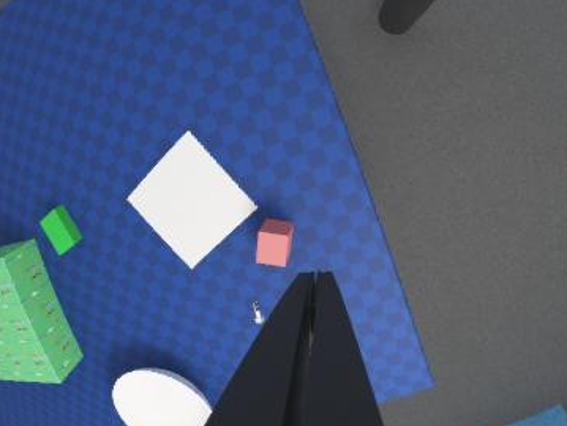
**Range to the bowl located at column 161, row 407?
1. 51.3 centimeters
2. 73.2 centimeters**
1.

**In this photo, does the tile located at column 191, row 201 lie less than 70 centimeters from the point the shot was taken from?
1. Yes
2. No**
1.

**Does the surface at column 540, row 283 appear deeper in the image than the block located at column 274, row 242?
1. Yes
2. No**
1.

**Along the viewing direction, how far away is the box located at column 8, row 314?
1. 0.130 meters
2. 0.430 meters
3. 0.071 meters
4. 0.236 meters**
2.

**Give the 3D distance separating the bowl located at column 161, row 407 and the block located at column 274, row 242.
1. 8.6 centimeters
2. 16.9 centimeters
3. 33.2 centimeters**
3.

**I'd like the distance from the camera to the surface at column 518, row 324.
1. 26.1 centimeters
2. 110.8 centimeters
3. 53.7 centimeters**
2.

